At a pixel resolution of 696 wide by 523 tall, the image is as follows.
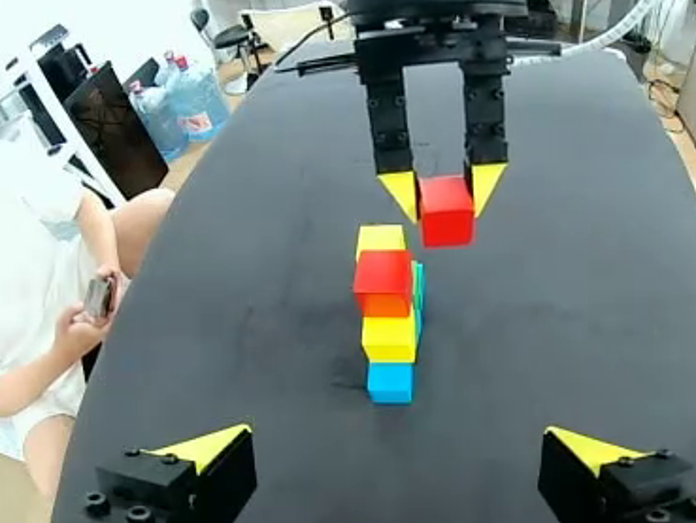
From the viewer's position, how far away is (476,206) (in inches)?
8.68

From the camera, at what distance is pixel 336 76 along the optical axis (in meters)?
0.627

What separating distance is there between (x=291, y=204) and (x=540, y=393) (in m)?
0.325

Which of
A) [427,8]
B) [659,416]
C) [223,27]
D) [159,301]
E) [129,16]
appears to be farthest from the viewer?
[223,27]

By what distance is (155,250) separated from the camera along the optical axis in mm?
458

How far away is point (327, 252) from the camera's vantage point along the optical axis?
0.399 meters

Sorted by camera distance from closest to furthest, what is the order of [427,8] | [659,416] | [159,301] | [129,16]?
[427,8] → [659,416] → [159,301] → [129,16]

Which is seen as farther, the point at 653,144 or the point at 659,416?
the point at 653,144

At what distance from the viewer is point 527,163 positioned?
1.387ft

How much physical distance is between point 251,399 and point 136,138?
188.1 centimetres

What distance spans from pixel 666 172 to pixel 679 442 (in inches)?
13.44

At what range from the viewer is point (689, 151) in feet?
4.501

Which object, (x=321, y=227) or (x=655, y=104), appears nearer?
(x=321, y=227)

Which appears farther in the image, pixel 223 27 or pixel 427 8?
pixel 223 27

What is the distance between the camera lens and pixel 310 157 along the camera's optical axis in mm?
498

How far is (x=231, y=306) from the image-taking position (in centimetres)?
38.3

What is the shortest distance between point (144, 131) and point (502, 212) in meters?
1.948

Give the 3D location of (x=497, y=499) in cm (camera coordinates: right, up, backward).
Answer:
(10.3, -17.0, -23.3)

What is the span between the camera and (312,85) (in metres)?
0.623

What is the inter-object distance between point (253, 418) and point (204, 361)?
0.258 feet

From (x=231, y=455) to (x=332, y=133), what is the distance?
48.7 cm

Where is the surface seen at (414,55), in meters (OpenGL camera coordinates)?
(0.030, 0.102, -0.176)

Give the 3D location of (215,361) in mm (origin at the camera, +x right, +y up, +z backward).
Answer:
(-125, -91, -349)
